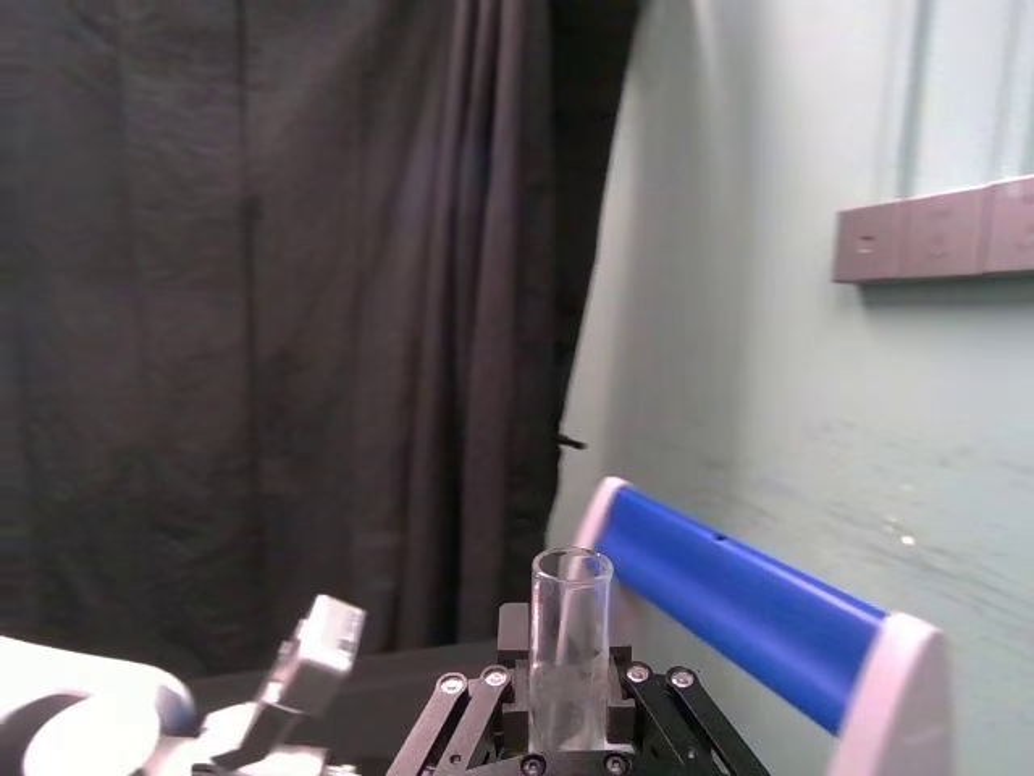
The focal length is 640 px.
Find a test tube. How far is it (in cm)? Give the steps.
Pixel: (561, 695)
Edge pixels: (530, 648), (608, 650)
Apparent span = √((608 - 530)² + (650 - 648)²) = 78 px
Actual span ≈ 1.7 cm
Depth = focal length · actual span / apparent span = 640 · 1.7 / 78 = 13.9 cm
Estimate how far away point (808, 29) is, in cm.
83.8
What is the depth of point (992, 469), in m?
0.626
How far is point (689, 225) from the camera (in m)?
1.071
